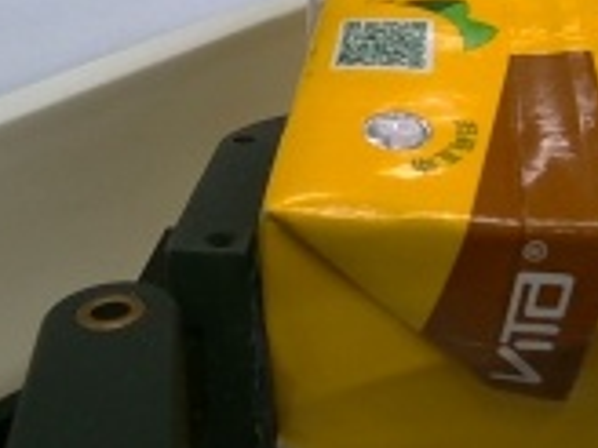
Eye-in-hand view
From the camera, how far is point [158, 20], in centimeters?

That's 23.3 centimeters.

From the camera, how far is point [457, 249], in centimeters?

That's 6.9 centimeters.

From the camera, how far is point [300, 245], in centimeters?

That's 7.2 centimeters.

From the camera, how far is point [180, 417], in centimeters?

That's 6.3 centimeters.

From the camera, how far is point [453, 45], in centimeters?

That's 8.7 centimeters.

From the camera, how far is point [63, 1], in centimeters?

That's 23.5 centimeters.

